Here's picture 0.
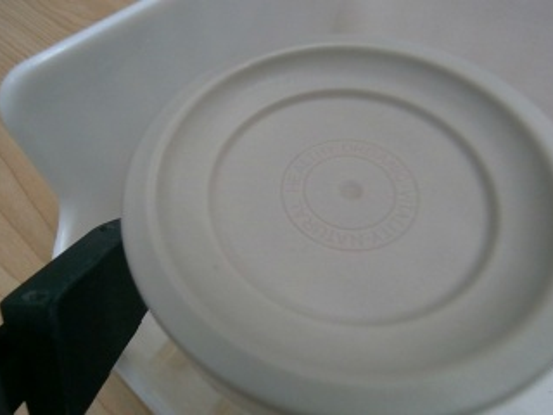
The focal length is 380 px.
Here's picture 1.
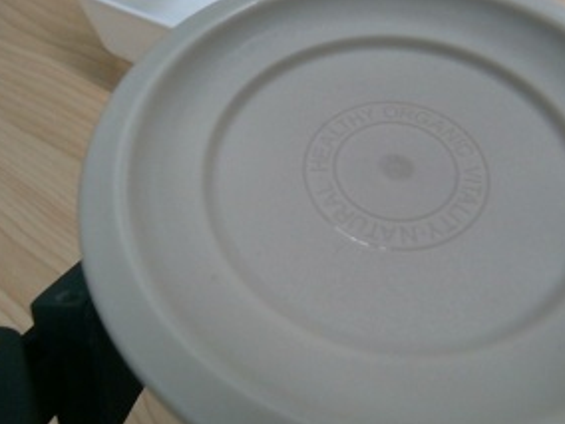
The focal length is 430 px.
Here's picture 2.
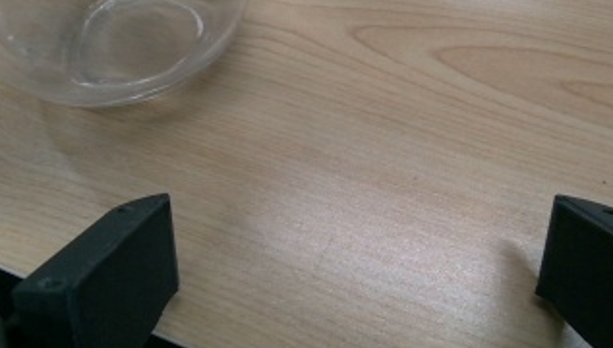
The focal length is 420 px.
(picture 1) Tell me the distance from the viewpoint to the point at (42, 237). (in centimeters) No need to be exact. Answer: 21 cm
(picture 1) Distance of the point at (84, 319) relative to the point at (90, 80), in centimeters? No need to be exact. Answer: 25 cm
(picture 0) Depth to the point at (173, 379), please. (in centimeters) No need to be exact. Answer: 13 cm
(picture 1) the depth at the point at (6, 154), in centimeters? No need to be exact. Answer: 25 cm
